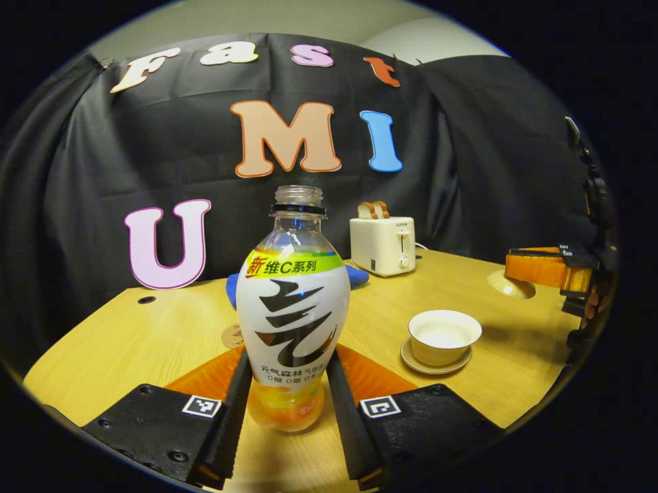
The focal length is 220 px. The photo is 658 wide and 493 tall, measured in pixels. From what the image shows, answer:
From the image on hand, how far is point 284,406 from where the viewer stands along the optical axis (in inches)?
4.20

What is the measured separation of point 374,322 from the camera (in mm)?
330

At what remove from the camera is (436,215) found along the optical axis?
912 millimetres

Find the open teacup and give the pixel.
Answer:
(444, 335)

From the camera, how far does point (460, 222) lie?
3.107 feet

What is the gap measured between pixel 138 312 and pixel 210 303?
0.613ft

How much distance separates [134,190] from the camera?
44.9 centimetres

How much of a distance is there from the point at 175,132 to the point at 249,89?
291 millimetres

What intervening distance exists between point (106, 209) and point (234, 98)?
1.932ft

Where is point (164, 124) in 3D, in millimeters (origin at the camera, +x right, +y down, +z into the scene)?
(-486, -450, 434)

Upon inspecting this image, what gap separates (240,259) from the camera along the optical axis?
0.632 metres

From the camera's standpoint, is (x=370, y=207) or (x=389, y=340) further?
(x=370, y=207)

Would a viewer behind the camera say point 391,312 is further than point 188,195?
No

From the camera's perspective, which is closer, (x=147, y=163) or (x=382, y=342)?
(x=382, y=342)

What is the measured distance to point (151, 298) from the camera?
42.1cm

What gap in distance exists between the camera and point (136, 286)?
504 millimetres

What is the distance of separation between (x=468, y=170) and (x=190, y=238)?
3.930ft

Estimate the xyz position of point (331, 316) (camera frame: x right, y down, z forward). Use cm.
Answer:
(0.2, 3.6, 9.4)

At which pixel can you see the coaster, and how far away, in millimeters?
(232,335), 293 millimeters
